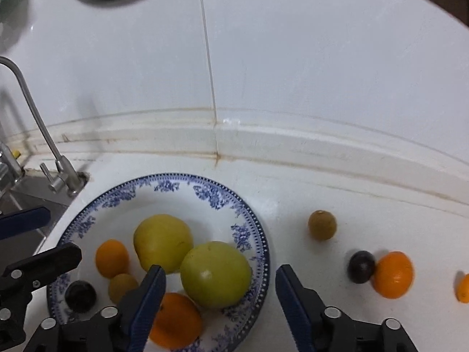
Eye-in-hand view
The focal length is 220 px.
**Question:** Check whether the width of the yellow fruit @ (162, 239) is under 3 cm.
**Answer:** Nope.

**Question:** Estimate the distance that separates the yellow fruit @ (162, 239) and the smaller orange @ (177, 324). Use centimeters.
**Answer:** 6.2

